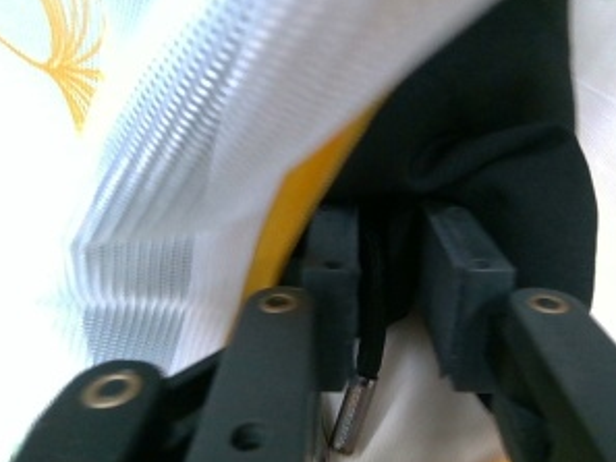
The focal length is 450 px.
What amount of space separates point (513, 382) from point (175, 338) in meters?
0.069

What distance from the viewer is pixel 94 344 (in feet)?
0.330

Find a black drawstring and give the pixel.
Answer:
[372, 309]

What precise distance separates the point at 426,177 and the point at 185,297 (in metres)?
0.061

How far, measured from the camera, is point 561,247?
0.327 ft

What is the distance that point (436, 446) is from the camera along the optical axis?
103 mm

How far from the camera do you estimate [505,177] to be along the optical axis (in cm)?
10.3

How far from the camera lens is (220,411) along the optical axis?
0.052 m

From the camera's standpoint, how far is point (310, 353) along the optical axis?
62 mm

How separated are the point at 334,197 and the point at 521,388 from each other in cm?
6.3

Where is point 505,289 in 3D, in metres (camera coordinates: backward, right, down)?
(-0.075, 0.034, 0.010)

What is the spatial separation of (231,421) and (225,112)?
0.163 ft

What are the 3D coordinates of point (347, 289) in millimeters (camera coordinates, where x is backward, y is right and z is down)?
(-80, 7, 10)

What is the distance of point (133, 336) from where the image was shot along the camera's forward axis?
100 mm

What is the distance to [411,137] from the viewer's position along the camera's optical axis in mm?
104
